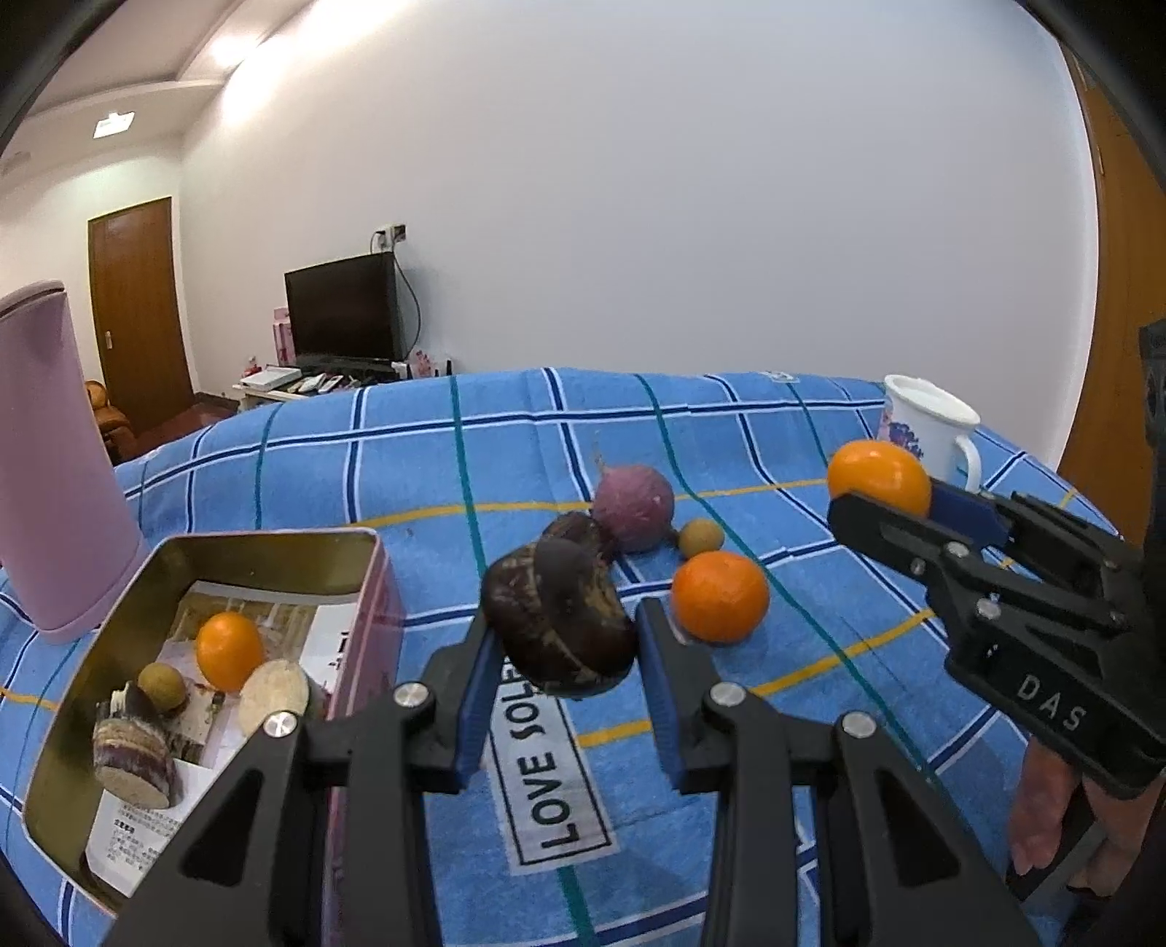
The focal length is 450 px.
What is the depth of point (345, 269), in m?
1.457
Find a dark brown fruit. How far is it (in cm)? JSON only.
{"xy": [552, 606], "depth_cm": 9.6}
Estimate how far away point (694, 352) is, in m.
1.244
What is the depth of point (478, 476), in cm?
29.2
